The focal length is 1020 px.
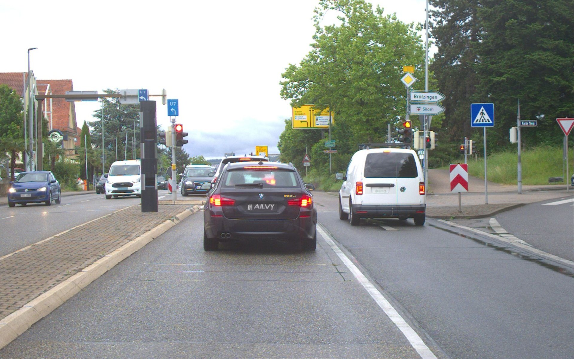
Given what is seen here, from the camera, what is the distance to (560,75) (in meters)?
73.0

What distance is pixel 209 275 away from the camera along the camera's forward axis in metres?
13.2

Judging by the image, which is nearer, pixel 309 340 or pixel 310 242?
pixel 309 340

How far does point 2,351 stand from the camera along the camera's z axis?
7.76 metres

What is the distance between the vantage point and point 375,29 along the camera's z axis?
71911mm

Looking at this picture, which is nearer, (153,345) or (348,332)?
(153,345)

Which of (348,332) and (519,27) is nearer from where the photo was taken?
(348,332)

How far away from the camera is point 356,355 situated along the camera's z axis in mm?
7979

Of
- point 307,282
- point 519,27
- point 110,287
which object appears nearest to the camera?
point 110,287

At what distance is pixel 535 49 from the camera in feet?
245

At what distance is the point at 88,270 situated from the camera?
496 inches

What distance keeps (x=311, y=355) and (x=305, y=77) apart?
6545cm

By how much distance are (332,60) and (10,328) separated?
6255 cm

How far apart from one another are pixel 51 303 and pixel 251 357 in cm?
281

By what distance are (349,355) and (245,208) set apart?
793 cm

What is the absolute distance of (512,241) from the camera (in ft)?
63.6

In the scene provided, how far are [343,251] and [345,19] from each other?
54.4 m

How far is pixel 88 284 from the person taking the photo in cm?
1170

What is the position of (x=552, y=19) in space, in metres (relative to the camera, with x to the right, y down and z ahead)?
(19.27, -11.18, 73.76)

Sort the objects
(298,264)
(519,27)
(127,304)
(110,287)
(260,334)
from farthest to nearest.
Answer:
(519,27), (298,264), (110,287), (127,304), (260,334)

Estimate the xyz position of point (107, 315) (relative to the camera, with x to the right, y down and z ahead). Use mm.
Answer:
(-1706, 1332, 9855)

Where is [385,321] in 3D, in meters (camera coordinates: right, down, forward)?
(0.94, 1.36, 9.61)

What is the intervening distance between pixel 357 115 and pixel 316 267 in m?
57.4
